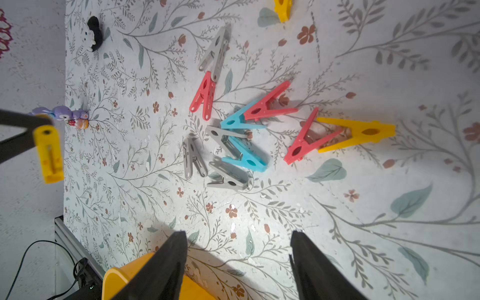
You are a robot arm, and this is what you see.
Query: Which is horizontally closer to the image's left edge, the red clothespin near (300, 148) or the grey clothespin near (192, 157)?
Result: The grey clothespin
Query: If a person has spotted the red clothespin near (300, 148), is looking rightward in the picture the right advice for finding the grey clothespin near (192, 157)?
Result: No
